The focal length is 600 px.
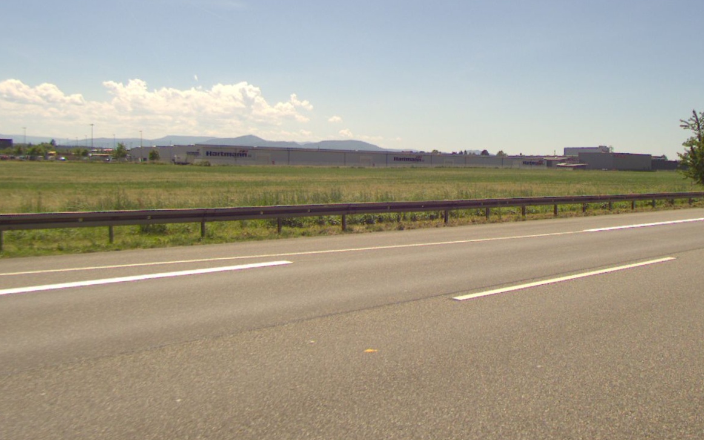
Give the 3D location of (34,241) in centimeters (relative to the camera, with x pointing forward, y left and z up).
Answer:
(1389, 702, -44)

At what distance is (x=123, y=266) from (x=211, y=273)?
5.64 feet

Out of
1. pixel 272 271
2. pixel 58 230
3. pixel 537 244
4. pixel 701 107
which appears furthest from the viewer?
pixel 701 107

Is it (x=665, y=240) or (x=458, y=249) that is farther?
(x=665, y=240)

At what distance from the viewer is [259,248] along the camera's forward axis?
1189 cm

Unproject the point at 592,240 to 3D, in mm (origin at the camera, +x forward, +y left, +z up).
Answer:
(12918, -5265, -436)

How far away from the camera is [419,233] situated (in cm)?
1484

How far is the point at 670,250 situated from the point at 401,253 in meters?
5.21

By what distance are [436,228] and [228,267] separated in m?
7.68

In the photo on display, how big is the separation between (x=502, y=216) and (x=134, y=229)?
11179 millimetres

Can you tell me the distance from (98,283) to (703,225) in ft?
51.1

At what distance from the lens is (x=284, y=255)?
1089 cm

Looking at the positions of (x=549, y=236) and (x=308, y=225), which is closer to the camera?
(x=549, y=236)

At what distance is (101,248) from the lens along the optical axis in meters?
12.0

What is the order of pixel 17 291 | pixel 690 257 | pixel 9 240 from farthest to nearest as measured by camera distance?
pixel 9 240 > pixel 690 257 > pixel 17 291

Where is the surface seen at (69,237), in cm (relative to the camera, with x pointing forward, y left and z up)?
(1454, 656, -38)

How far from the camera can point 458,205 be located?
735 inches

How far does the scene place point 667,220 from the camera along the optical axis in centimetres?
1862

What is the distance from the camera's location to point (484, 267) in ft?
30.7

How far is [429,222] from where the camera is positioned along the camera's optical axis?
17417 mm

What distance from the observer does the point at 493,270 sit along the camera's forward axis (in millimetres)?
9099

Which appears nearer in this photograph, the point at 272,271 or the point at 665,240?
the point at 272,271

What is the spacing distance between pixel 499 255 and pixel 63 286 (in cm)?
686
